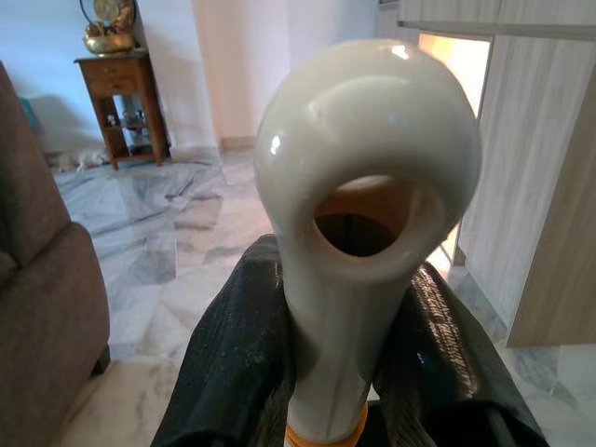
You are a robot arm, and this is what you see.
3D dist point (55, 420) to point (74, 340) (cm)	16.4
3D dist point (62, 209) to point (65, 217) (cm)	1.9
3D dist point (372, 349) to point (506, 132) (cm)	111.3
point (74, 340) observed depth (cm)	85.7
